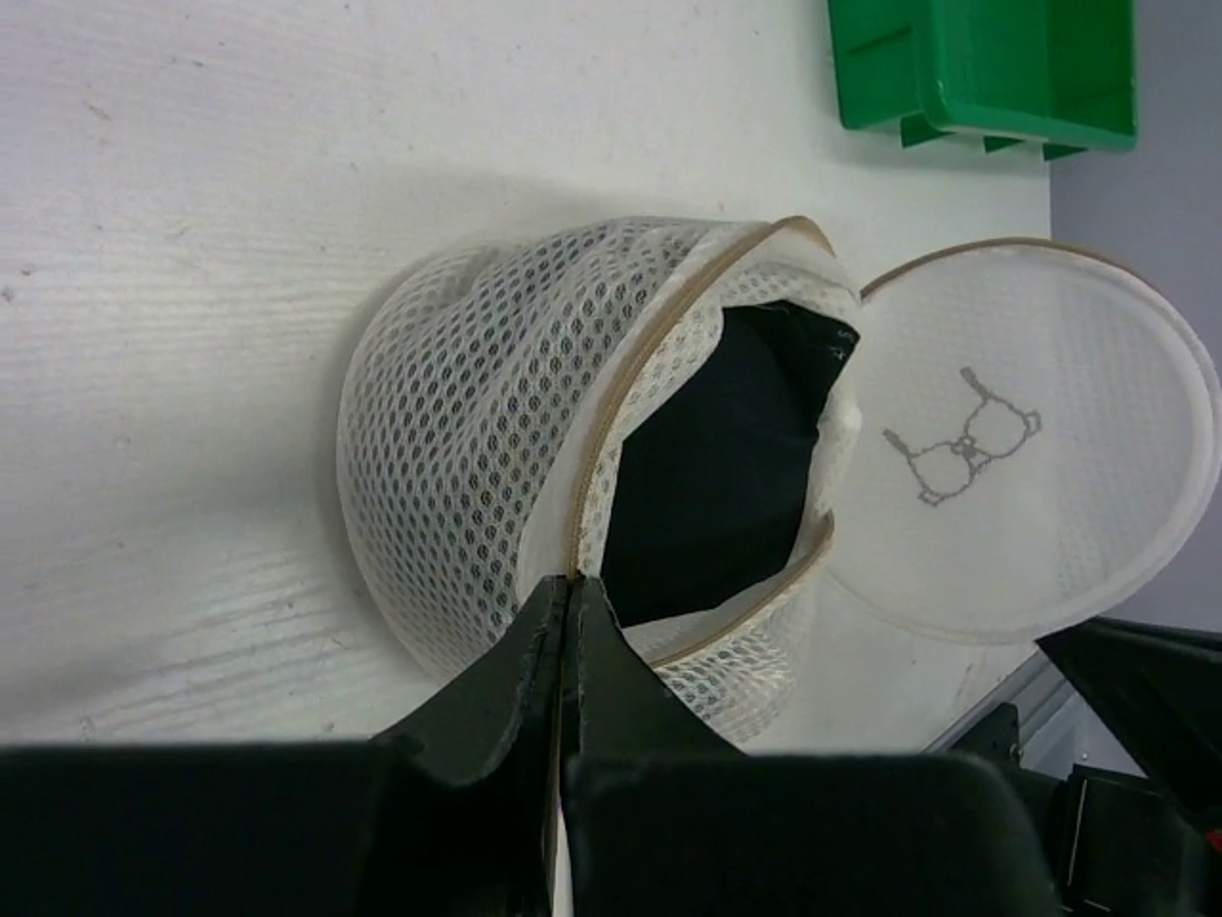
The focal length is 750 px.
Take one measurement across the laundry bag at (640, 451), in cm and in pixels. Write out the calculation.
Actual size ≈ 16.5 cm
Opposite edges: (344, 387), (833, 493)
Size in pixels = √((833 - 344)² + (493 - 387)²) = 500 px
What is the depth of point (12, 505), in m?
0.168
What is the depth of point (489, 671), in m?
0.096
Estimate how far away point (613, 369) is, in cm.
16.1
